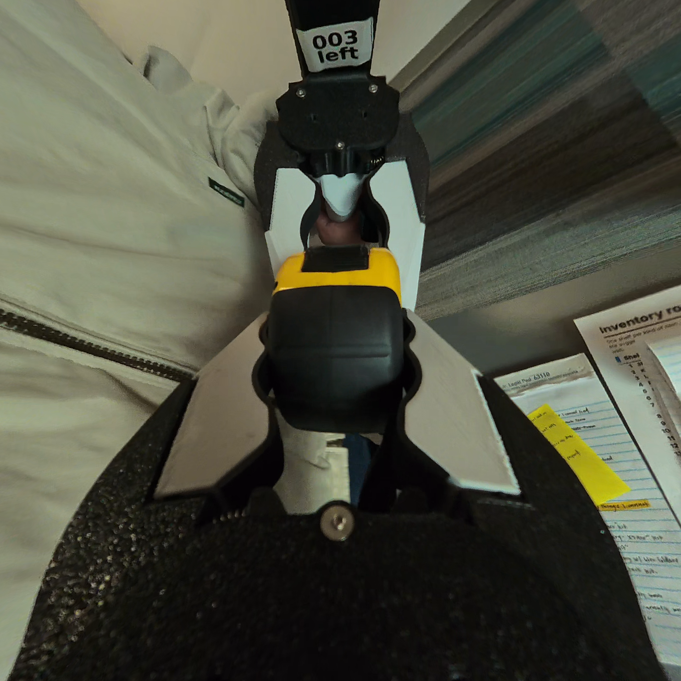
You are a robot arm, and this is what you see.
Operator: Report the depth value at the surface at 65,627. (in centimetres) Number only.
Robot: 4.3
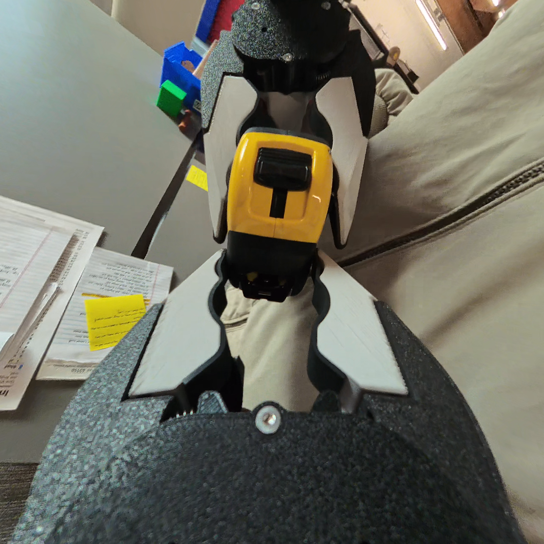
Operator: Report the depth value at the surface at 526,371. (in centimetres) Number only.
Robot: 11.9
